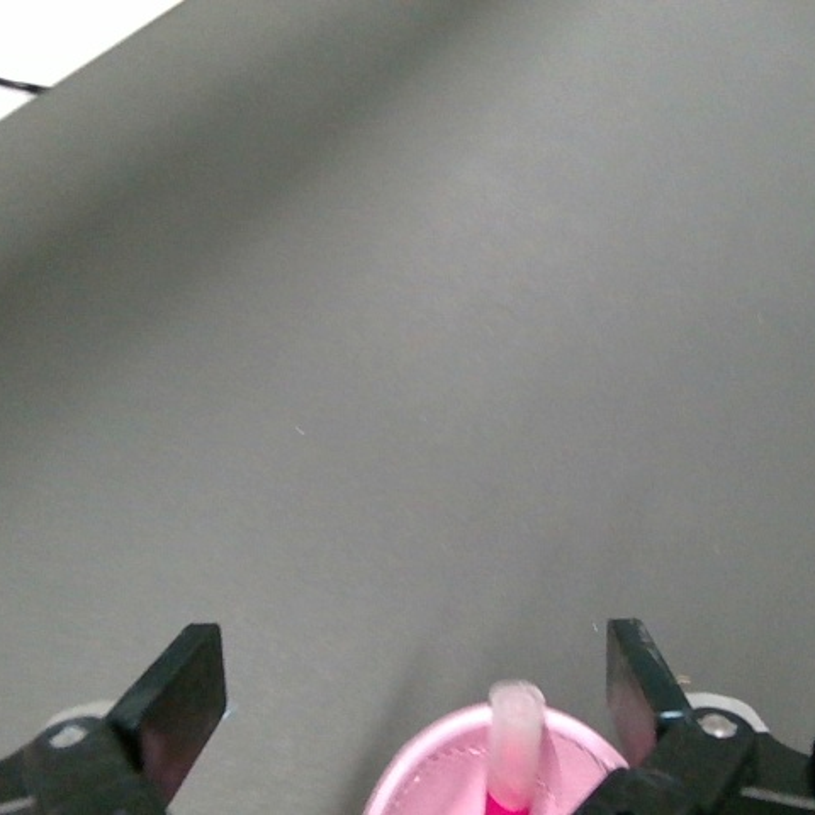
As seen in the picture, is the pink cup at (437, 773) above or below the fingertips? Below.
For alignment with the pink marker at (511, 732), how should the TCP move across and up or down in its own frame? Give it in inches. Right by 1.2 in, then down by 2.4 in.
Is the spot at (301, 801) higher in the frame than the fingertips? No.
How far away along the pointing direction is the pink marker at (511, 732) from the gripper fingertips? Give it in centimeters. 7.3 cm.
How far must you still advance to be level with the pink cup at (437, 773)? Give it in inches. 3.5 in.
